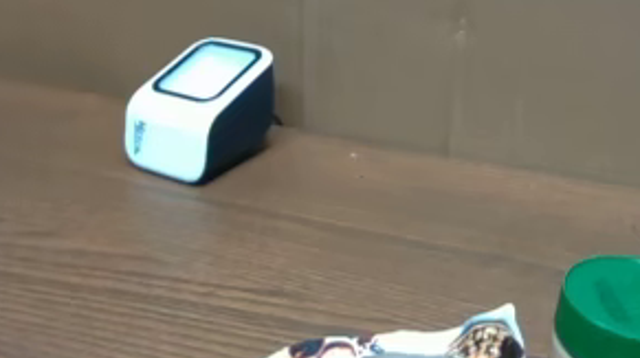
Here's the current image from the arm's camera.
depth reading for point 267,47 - 69 cm
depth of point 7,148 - 65 cm
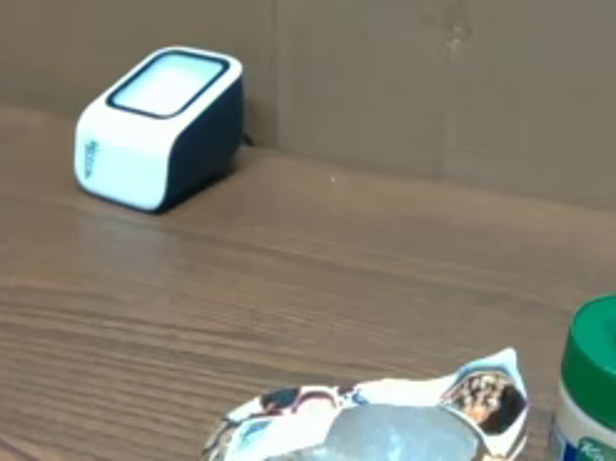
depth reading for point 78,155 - 61 cm
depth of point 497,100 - 61 cm
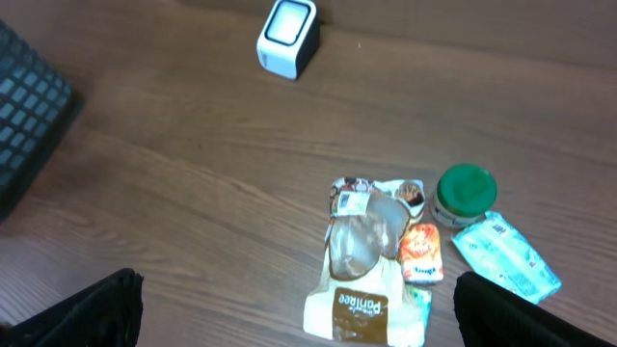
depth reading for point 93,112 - 68 cm
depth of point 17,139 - 59 cm
